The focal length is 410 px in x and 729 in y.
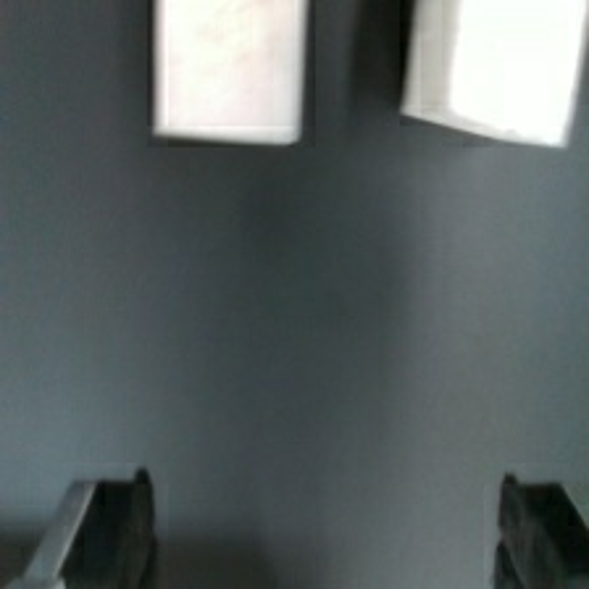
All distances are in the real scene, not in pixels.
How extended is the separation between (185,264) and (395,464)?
78mm

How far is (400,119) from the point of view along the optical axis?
0.125 metres

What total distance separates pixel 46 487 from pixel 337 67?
0.116 m

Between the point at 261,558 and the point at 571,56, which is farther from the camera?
the point at 261,558

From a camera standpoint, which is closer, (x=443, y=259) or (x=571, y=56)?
(x=571, y=56)

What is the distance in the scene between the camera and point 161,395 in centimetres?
13.1

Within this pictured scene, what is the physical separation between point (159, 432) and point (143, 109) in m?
0.056

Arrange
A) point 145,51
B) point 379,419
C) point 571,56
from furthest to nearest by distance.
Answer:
point 379,419
point 145,51
point 571,56

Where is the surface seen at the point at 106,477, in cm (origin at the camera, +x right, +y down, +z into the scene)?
(-6.1, 3.4, 13.3)

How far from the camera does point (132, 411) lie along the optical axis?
0.428ft

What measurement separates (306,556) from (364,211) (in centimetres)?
6.8

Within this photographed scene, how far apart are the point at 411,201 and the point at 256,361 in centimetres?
5.6

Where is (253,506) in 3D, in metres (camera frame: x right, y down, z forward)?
(-0.015, 0.040, 0.138)

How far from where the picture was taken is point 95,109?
11.8 centimetres

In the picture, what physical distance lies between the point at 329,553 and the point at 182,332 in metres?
0.065

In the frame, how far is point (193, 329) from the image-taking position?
12.9cm

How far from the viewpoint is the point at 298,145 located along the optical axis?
12.4 cm

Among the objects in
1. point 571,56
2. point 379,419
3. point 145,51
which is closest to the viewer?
point 571,56

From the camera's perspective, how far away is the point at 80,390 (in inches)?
5.05

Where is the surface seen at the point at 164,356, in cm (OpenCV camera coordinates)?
(-4.2, 1.2, 12.9)

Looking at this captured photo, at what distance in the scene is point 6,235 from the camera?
121 millimetres

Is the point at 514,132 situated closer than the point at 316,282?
Yes

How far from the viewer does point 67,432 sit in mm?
130
